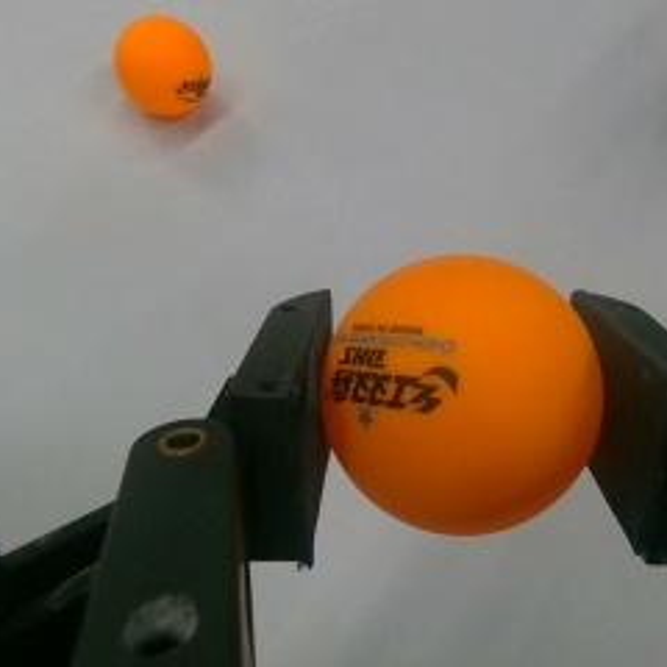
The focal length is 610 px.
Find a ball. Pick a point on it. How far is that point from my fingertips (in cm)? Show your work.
Where the fingertips would meet: at (443, 344), depth ≈ 11.2 cm
Ball: at (459, 382), depth ≈ 8.0 cm
Forward = object depth - fingertip depth = 8.0 - 11.2 = -3.2 cm
Right of the fingertips ≈ 0.0 cm
Down from the fingertips ≈ 0.4 cm
Total distance = √(forward² + right² + down²) = √((-3.2)² + 0.0² + 0.4²) = 3.2 cm
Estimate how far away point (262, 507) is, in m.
0.079
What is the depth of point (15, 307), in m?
0.228
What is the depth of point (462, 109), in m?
0.299
